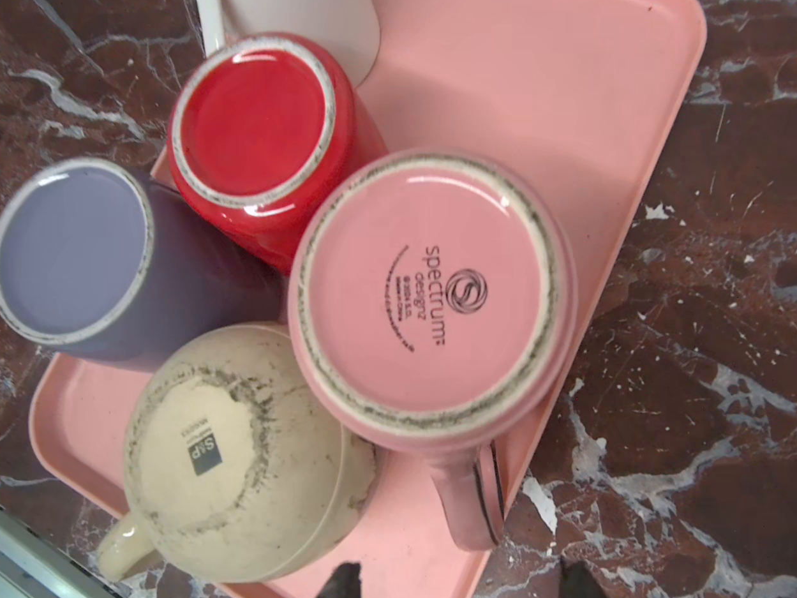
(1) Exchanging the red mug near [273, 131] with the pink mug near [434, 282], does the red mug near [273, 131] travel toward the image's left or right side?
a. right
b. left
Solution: a
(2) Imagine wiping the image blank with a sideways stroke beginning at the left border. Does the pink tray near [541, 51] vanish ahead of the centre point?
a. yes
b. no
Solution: b
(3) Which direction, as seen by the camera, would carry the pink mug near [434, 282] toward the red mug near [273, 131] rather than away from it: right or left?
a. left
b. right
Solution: a
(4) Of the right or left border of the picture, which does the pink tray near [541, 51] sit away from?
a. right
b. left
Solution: b
